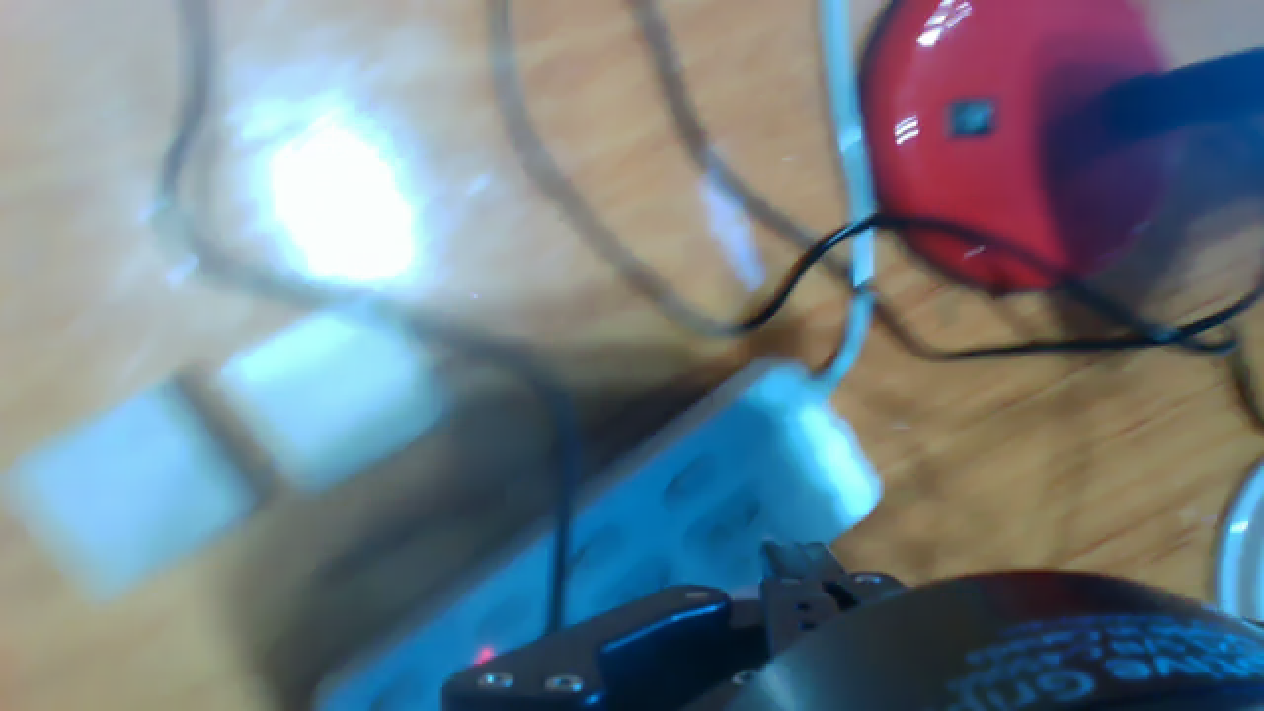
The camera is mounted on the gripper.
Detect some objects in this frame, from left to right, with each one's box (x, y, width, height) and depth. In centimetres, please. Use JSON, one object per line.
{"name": "black cable", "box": [154, 0, 429, 634], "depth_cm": 33.9}
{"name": "white power strip", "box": [316, 361, 565, 350], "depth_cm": 33.2}
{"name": "black cable", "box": [490, 0, 774, 361], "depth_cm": 33.0}
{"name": "white cable", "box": [816, 0, 61, 397], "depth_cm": 35.7}
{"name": "red round lamp base", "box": [861, 0, 314, 292], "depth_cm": 35.1}

